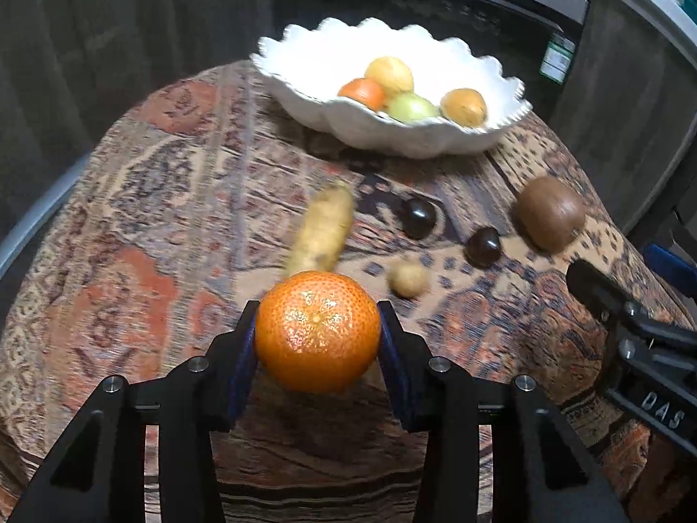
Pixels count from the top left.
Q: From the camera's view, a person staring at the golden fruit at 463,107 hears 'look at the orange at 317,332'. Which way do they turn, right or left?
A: Left
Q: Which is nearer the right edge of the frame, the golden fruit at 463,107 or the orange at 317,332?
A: The golden fruit
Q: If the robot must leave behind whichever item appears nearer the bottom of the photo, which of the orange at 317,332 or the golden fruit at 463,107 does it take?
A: The golden fruit
